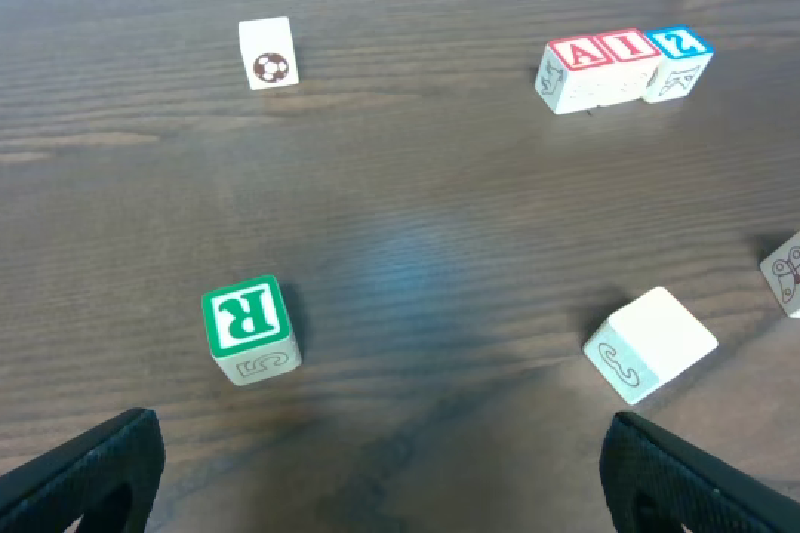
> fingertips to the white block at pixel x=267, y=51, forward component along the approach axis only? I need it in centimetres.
23.8 centimetres.
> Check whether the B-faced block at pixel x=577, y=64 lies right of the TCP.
Yep.
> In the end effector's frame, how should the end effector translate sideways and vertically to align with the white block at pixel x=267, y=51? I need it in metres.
0.066 metres left, 0.062 metres up.
